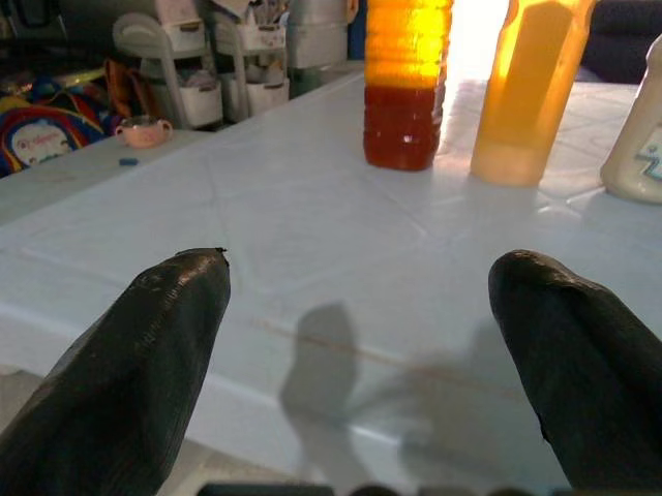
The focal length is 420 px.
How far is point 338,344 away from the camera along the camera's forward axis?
168 mm

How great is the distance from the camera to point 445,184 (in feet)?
1.039

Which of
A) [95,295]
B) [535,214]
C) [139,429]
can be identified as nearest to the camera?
[139,429]

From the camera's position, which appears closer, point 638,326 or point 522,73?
point 638,326

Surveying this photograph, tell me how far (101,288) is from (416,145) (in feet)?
0.769

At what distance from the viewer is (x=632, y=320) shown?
2.65 inches

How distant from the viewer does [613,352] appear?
63 mm

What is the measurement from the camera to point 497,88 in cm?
29.5

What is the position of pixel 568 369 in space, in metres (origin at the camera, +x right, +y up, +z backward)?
(0.040, -0.021, -0.072)

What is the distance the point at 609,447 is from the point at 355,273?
151mm

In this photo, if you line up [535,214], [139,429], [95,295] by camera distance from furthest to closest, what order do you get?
[535,214] > [95,295] > [139,429]

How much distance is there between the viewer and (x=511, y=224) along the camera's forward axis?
0.259 meters

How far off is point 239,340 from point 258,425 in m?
0.034

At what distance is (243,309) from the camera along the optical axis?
186 millimetres

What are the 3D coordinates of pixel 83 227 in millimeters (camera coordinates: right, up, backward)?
(-151, 11, -251)

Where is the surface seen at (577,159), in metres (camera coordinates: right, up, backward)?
(0.210, 0.075, -0.364)

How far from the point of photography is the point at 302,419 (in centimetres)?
14.2

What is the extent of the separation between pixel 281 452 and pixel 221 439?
2.6cm

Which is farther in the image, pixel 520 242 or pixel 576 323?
pixel 520 242

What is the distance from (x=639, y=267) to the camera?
218 millimetres

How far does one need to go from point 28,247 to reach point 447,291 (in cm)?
22.5

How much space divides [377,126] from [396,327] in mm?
196

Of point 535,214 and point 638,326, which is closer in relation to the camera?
point 638,326
